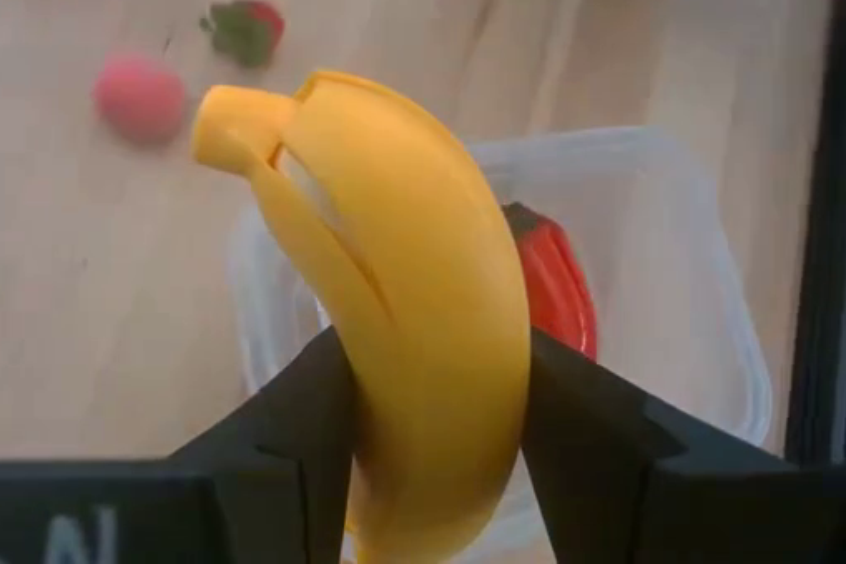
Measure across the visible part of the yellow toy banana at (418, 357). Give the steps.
Physical span ≈ 7.6 cm
Edge pixels: (306, 84), (486, 521)
Apparent span = √((486 − 306)² + (521 − 84)²) = 473 px
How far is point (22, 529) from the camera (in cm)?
3.4
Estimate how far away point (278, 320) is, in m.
0.208
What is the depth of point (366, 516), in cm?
9.3
